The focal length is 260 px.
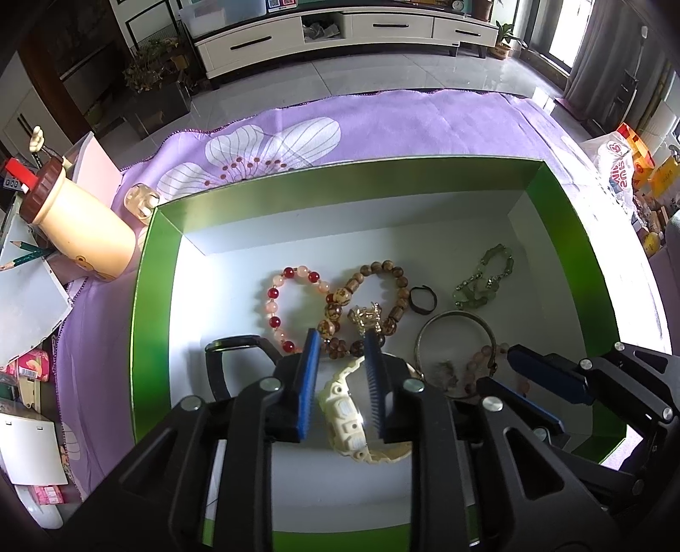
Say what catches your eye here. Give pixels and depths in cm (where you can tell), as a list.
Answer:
- green stone bracelet (485, 289)
- gold charm (368, 316): 16.7 cm
- cream watch (344, 416): 11.3 cm
- cream jar (72, 229)
- black band (217, 350)
- purple flowered cloth (383, 123): 26.2 cm

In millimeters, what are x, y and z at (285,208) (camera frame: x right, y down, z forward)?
(-35, -39, 164)

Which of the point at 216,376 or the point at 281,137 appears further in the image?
the point at 281,137

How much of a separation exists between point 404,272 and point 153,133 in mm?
1669

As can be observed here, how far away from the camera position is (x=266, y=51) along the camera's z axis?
107.1 centimetres

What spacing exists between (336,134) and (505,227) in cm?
19.6

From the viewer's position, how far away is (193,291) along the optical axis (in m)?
0.18

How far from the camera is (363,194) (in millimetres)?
161

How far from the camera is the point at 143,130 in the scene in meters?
1.04

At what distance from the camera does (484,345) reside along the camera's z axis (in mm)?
158

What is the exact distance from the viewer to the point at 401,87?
3.512 feet

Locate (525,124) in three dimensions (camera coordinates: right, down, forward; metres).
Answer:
(0.274, -0.214, 0.268)

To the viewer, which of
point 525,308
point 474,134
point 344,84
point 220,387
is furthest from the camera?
point 344,84

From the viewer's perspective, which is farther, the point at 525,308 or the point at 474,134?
the point at 474,134

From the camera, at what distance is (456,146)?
0.797 ft

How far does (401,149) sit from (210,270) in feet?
0.71

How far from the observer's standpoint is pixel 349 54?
1.24 metres

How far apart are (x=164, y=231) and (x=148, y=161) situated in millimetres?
232
